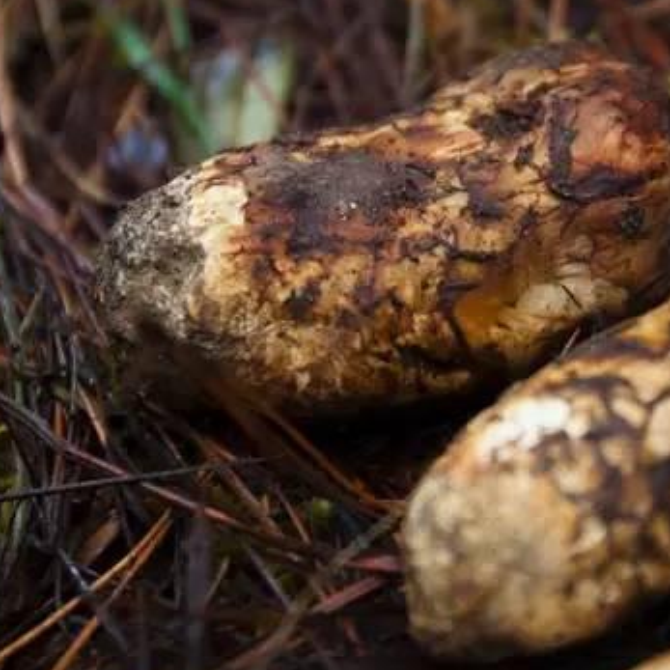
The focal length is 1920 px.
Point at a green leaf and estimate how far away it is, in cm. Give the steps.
Pixel: (242, 95)
Opposite edges: (186, 161), (288, 39)
Apparent size = √((288 - 186)² + (161 - 39)²) = 159 px
True size ≈ 2.9 cm
Depth = focal length · true size / apparent size = 1920 · 2.9 / 159 = 35.0 cm
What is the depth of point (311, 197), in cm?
26.8
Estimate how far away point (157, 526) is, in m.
0.265
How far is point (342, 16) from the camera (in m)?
0.369
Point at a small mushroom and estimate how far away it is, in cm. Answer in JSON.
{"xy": [414, 240], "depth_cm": 26.6}
